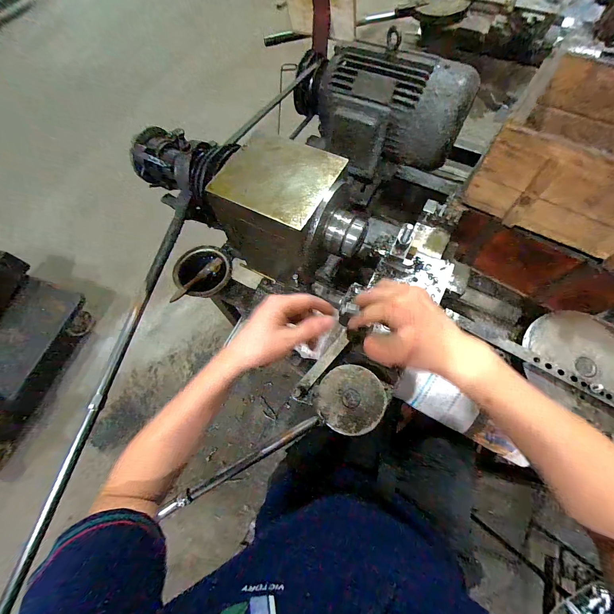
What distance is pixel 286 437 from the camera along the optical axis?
0.422 metres

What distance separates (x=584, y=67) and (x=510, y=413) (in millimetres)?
615

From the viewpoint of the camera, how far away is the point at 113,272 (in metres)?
0.503

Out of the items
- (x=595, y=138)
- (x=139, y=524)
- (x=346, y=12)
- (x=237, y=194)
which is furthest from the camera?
(x=346, y=12)

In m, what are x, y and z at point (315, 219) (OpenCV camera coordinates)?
(0.012, -0.128, 0.421)

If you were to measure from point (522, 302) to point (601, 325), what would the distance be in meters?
0.173

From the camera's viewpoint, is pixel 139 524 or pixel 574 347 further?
pixel 574 347

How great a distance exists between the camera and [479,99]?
93.8 cm

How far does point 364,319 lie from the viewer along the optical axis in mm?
306

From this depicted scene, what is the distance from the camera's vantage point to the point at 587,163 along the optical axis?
0.394 metres

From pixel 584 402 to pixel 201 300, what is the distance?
1.465 m

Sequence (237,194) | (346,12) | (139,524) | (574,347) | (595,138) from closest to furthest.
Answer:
(139,524), (237,194), (574,347), (595,138), (346,12)

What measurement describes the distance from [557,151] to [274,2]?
2.815 ft

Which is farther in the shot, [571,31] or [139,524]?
[571,31]

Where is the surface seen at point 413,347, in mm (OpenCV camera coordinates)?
(98, 37, 266)

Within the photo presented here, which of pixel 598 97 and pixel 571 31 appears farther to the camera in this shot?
pixel 571 31

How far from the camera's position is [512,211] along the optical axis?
0.508 m

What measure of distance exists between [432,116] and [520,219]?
0.822 ft

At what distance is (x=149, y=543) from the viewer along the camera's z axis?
0.279 m

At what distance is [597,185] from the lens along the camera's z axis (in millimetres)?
403

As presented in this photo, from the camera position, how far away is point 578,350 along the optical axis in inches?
18.64

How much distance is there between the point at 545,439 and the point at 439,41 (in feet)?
4.263

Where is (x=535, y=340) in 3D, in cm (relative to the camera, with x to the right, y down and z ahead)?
(37.6, 5.6, 47.6)
